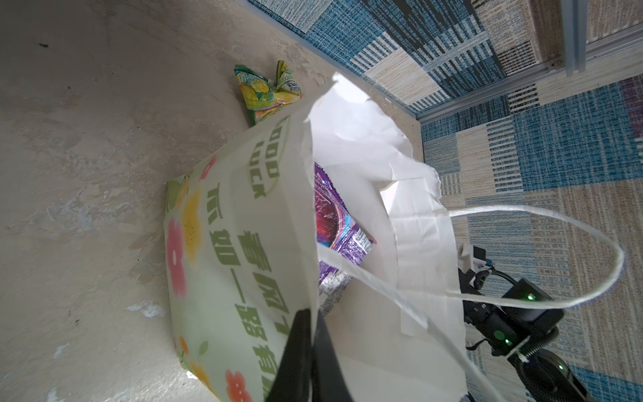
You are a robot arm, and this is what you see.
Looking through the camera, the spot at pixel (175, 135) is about 29.9 cm away.
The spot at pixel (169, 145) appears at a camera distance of 29.4 cm.
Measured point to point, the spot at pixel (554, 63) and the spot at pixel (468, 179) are 33.4 cm apart.
